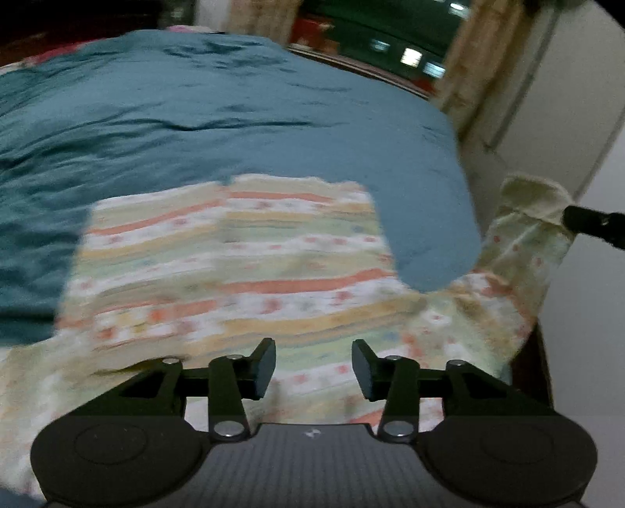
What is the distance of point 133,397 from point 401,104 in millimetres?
1116

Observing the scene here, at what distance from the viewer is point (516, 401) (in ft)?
0.200

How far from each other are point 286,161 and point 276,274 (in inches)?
8.95

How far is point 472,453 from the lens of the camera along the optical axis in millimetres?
46

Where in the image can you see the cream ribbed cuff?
(535,195)

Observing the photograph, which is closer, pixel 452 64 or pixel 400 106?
pixel 400 106

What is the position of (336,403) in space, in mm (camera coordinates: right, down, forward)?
(15, 90, 189)

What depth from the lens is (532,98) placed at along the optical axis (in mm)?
958

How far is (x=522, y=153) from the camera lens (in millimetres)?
1043

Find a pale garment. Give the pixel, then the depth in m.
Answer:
(234, 266), 0.244 m

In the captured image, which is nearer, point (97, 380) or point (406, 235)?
point (97, 380)

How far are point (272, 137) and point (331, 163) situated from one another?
4.87 inches

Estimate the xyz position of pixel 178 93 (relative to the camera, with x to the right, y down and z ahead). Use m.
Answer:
(-0.327, -0.436, 0.544)

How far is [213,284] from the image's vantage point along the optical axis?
9.00 inches

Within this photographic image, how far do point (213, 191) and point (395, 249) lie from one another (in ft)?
0.715

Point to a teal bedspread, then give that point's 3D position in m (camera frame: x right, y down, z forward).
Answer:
[195,117], at (-0.229, -0.302, 0.467)

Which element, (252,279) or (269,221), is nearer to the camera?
(252,279)

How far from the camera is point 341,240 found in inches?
11.55

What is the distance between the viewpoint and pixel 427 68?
2.043m

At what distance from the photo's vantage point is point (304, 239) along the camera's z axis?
11.19 inches
